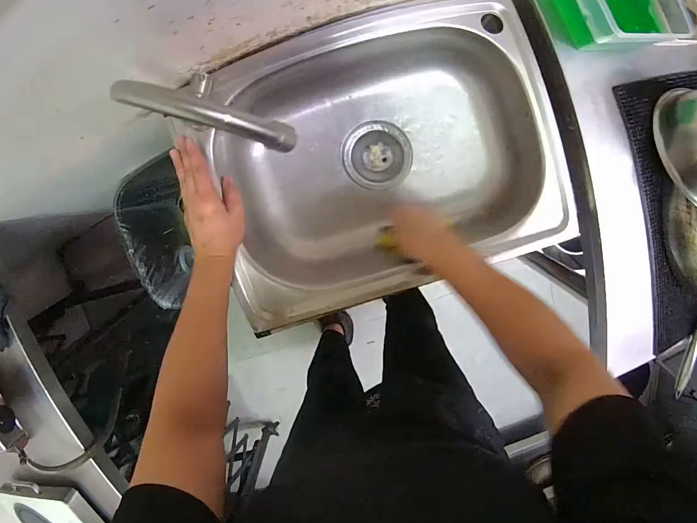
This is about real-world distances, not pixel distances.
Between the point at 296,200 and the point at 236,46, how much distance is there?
0.873 ft

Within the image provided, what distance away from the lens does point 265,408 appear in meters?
1.490

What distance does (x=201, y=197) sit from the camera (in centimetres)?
43.2

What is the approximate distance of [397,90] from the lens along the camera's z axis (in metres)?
0.575

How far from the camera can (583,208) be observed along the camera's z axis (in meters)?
0.473

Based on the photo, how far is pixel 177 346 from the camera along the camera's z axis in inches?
13.95

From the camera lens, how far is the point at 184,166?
1.437 feet

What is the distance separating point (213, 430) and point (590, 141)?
55.6 cm

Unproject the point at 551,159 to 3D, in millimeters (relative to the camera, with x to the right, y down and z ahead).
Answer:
(272, -142, 449)

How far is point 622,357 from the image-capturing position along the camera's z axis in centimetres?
48.2

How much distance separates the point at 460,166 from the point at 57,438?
969 millimetres

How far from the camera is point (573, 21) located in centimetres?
36.0

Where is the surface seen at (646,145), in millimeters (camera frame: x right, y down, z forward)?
(413, -171, 394)

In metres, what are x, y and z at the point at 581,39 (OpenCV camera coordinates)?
(0.301, -0.294, 0.365)

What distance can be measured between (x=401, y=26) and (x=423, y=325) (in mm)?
657

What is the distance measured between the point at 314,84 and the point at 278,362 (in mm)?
1137

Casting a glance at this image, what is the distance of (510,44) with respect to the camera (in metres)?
0.414
